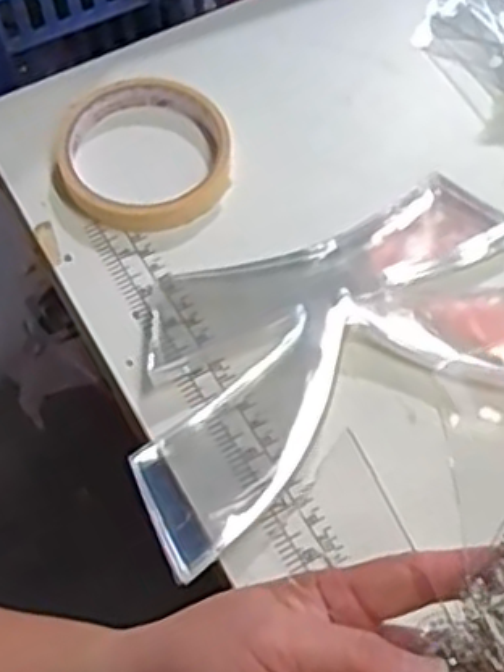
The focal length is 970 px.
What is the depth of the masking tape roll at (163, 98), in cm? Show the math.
Edges: (54, 155), (231, 155)
Actual size ≈ 9.2 cm
Apparent size = 231 − 54 = 177 px
Distance = focal length × actual size ÷ apparent size = 970 × 9.2 ÷ 177 = 50.4 cm
